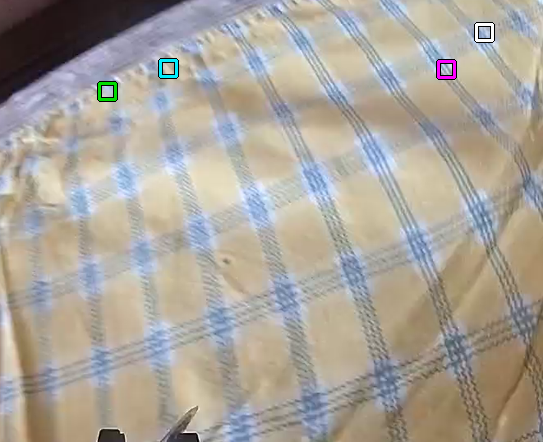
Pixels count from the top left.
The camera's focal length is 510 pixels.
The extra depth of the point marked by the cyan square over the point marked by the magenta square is 0.06 metres.
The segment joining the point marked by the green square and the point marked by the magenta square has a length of 0.20 metres.
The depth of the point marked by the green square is 0.30 metres.
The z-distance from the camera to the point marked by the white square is 0.24 metres.
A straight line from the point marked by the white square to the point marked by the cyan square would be 0.18 metres long.
